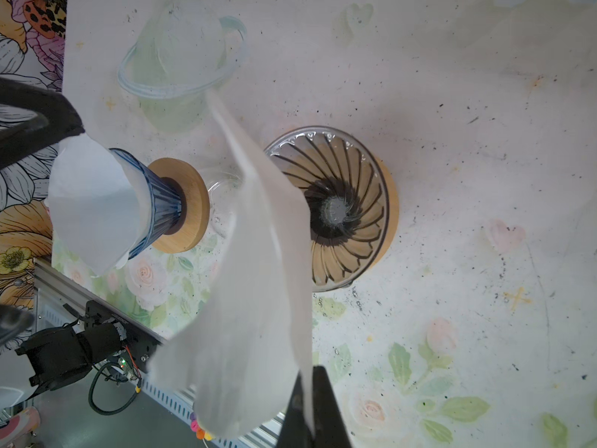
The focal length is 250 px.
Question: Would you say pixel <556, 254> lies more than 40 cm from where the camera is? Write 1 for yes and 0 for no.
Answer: 0

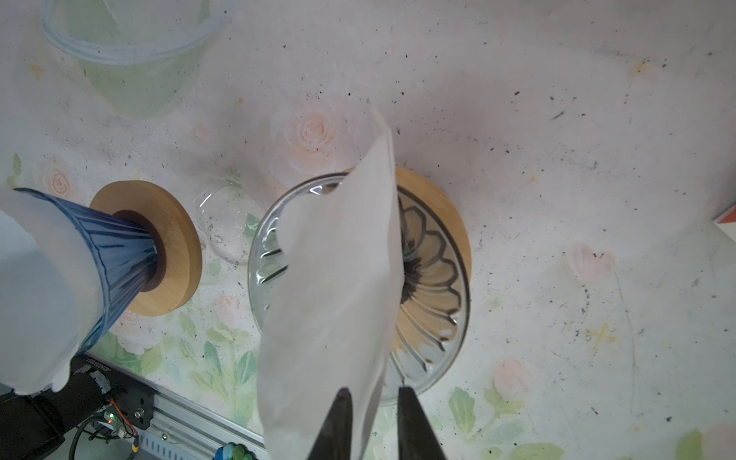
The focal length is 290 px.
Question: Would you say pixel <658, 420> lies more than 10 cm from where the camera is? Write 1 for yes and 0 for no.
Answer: 1

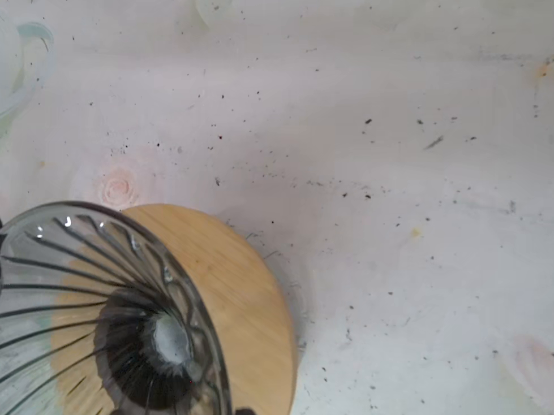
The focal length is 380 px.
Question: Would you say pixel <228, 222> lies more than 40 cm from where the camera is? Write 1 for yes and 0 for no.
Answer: 0

